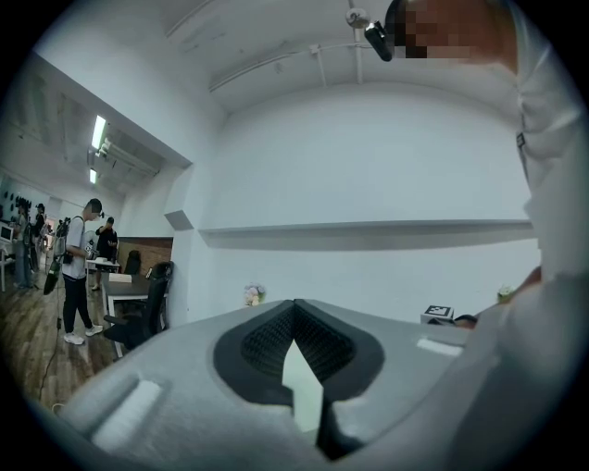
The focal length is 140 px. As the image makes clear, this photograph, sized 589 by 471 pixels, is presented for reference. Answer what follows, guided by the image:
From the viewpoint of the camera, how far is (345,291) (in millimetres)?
854

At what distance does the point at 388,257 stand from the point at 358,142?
33.57 inches

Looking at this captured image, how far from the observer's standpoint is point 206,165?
1.294 meters

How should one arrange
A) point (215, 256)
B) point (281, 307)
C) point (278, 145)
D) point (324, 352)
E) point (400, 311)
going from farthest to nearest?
1. point (215, 256)
2. point (278, 145)
3. point (400, 311)
4. point (281, 307)
5. point (324, 352)

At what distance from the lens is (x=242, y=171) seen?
1153 millimetres

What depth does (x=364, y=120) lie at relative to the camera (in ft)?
2.927

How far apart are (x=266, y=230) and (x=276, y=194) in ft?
1.010

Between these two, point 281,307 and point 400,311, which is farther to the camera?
point 400,311

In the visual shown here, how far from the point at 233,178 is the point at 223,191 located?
0.152 meters

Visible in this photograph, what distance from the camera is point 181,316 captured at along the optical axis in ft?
3.403

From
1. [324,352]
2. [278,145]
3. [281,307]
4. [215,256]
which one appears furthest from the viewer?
[215,256]

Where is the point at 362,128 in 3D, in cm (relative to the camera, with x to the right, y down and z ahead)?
(54.1, -85.3, 88.2)

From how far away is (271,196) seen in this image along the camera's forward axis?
98.6cm

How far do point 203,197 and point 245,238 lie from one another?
0.653 m

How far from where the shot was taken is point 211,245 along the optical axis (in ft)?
4.305

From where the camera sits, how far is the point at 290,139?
106.6cm

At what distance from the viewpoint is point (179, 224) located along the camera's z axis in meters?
1.208

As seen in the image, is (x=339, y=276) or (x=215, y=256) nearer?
(x=339, y=276)

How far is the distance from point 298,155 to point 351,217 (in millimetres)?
635

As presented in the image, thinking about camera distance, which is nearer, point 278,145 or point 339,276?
point 339,276

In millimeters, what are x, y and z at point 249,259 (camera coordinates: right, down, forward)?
(-376, 202, 1131)

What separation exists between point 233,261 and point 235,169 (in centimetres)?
85.4

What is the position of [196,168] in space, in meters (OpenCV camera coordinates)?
(-1.002, -0.685, 1.182)
